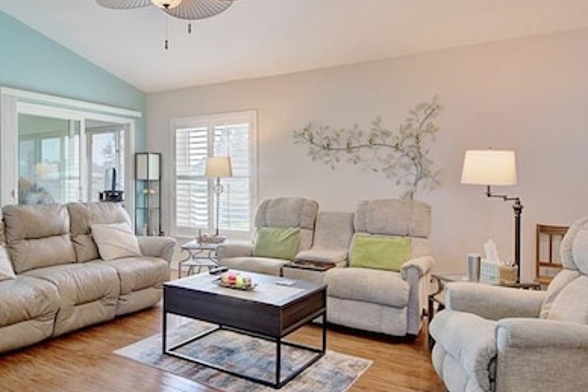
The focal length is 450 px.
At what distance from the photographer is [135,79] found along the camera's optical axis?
576cm

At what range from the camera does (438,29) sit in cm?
412

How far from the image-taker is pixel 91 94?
5.38m

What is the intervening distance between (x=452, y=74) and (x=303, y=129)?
5.22 ft

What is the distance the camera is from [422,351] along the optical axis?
3.51 m

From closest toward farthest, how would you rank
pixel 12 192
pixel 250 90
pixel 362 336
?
pixel 362 336 → pixel 12 192 → pixel 250 90

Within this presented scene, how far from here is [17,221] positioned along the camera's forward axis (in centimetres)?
354

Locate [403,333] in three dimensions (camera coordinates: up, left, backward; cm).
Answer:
(-106, -82, -365)

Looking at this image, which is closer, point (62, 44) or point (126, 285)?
point (126, 285)

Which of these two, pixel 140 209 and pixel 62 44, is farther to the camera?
pixel 140 209

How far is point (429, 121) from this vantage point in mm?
4540

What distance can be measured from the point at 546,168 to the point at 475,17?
1.42 meters

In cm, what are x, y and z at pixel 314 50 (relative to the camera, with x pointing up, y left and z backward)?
(151, -19, -466)

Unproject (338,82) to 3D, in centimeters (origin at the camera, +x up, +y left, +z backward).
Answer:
(124, -46, -495)

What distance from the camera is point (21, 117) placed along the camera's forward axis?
182 inches

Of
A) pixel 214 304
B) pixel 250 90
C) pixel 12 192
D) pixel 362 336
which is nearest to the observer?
pixel 214 304

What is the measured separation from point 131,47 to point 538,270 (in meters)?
4.54

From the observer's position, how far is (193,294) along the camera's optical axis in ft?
9.92

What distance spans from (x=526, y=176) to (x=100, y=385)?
3.78 meters

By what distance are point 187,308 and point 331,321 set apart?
1324 millimetres

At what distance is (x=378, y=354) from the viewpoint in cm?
340

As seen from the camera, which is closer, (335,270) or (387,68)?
(335,270)

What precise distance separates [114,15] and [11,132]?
5.52 ft
